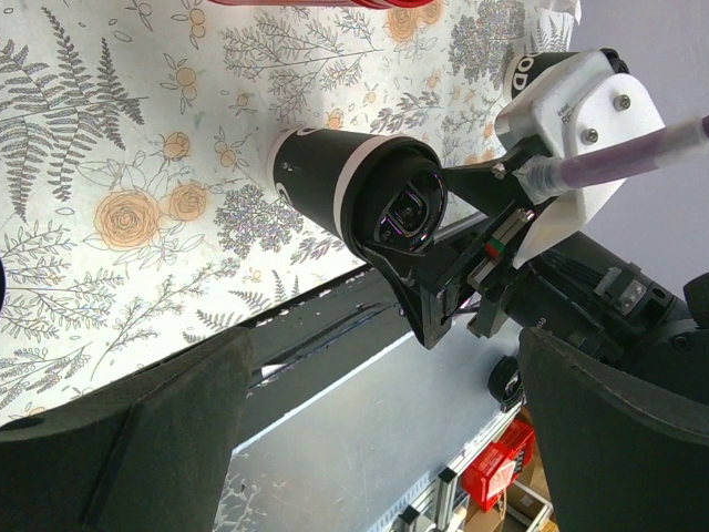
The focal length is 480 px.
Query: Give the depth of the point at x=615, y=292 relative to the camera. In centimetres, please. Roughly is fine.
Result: Around 20 cm.
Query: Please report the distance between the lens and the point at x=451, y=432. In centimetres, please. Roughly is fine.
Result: The point at x=451, y=432 sits about 84 cm away.
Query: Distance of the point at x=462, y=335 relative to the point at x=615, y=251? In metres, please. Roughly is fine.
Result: It's about 0.33 m.
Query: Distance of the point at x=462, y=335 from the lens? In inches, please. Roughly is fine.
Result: Around 29 in.
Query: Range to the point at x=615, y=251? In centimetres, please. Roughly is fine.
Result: Roughly 80 cm.
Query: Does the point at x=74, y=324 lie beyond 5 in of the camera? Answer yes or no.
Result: yes
